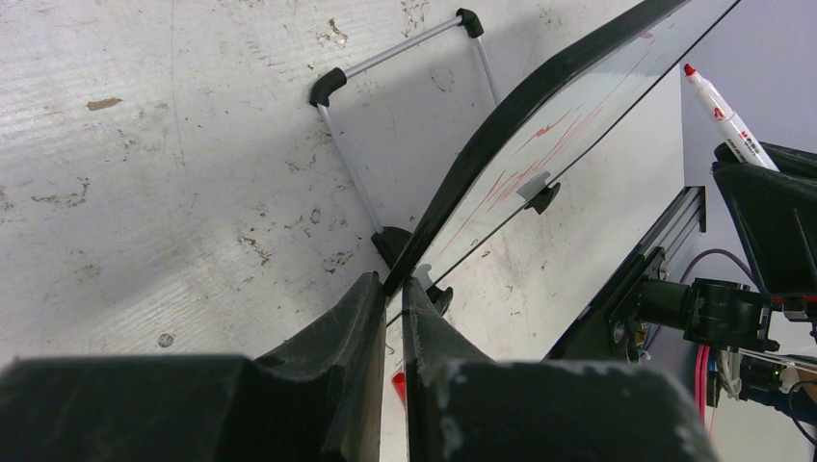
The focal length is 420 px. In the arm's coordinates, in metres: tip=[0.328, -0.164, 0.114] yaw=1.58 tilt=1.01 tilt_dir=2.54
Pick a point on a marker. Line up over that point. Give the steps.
Marker: pixel (750, 153)
Where the gripper would land: (268, 249)
Error right in the image ≈ 0.167 m
Error up in the image ≈ 0.051 m
Image right, in the arm's axes = (cos(yaw), sin(yaw)) = (cos(1.58), sin(1.58)) = (-0.009, 1.000)
Image up, in the arm's axes = (-sin(yaw), cos(yaw)) = (-1.000, -0.009)
Move = error right · image right + error up · image up = 0.167 · (-0.009, 1.000) + 0.051 · (-1.000, -0.009) = (-0.053, 0.167) m
Target = tip + move = (0.328, -0.164) + (-0.053, 0.167) = (0.275, 0.003) m
Distance to move = √((-0.053)² + 0.167²) = 0.175 m
Already lined up (within 0.02 m)? 0.175 ≥ 0.02, so no
